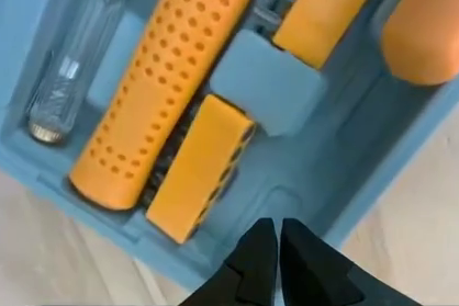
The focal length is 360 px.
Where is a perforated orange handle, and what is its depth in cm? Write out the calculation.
Location: (201, 7)
Edge pixels: (130, 66), (189, 99)
Size in pixels = sqrt((189 - 130)**2 + (99 - 66)**2) = 68 px
Actual size ~ 2.1 cm
Distance = focal length * actual size / size in pixels = 360 * 2.1 / 68 = 11.1 cm
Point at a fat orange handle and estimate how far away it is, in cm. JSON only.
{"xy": [449, 12], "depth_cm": 8.6}
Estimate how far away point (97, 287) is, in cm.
16.2
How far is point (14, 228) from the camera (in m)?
0.160
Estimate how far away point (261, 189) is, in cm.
13.0
